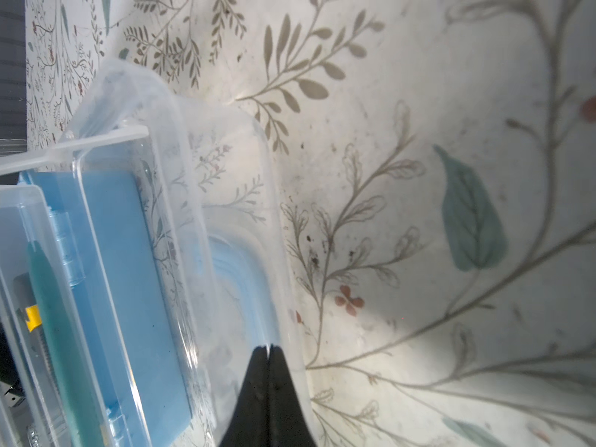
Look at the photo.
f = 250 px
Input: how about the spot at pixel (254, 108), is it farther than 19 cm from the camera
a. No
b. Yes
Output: a. No
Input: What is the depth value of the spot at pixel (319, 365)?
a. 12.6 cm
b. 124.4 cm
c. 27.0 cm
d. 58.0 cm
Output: a. 12.6 cm
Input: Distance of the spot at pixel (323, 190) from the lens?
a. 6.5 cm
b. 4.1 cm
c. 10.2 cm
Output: c. 10.2 cm
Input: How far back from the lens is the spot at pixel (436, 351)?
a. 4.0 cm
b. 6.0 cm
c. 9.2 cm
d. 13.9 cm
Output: c. 9.2 cm
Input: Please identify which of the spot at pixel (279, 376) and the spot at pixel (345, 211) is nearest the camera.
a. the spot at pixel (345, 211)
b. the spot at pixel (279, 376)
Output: b. the spot at pixel (279, 376)
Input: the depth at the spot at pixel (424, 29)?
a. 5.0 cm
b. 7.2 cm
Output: b. 7.2 cm
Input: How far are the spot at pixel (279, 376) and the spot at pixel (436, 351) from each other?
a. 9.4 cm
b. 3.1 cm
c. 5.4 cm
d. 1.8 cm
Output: c. 5.4 cm
